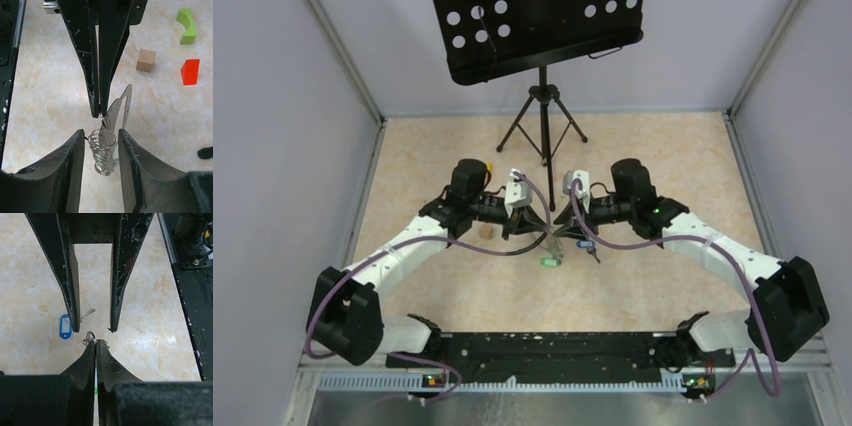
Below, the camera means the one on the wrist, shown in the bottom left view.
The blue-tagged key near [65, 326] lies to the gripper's left.
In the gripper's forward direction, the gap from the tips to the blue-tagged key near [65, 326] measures 14.0 centimetres.
